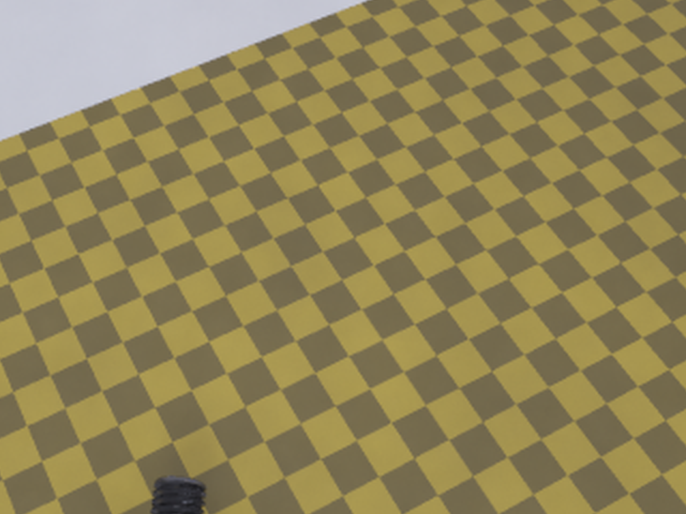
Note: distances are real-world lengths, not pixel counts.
Calculate the distance from the spot at pixel (91, 273) to the spot at pixel (333, 255). No need to be exact. Write numbers in words.
four inches
Calculate the distance from the spot at pixel (170, 354) to the spot at pixel (644, 427). No need to be exact. Write numbers in words.
eight inches
Calculate the distance from the spot at pixel (431, 63) to the spot at pixel (146, 127). No need to be exact. Write numbers in words.
six inches
Give the depth of the spot at pixel (644, 427) relative to the camera. No need to be exact. Write numbers in words.
fourteen inches
So how far away from us is the spot at pixel (661, 54) in this picture? No need to be exact. Write numbers in words.
eighteen inches
Figure out whether the spot at pixel (170, 354) or the spot at pixel (431, 63) is nearer the camera.
the spot at pixel (170, 354)
